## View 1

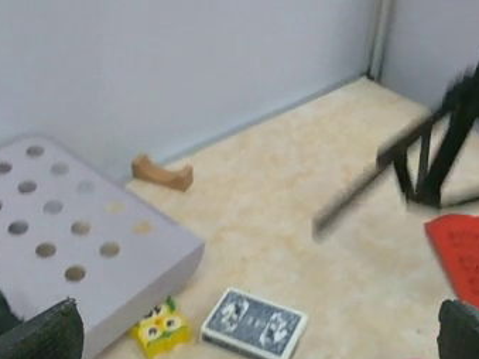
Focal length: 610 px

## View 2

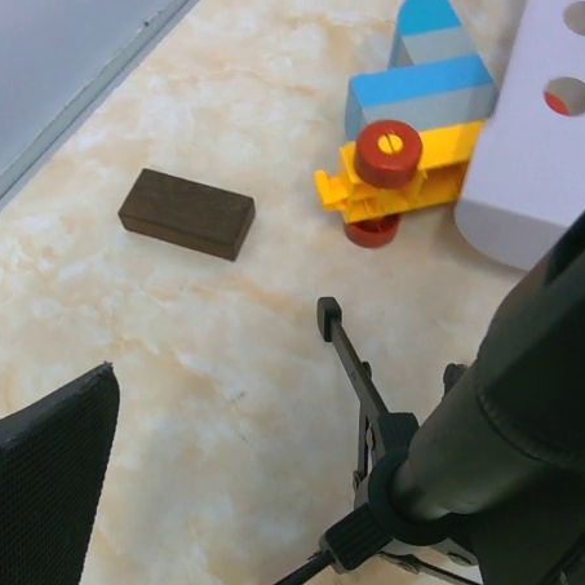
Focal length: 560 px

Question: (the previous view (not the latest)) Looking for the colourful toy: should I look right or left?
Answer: Left.

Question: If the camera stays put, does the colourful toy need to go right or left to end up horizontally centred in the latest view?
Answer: Left.

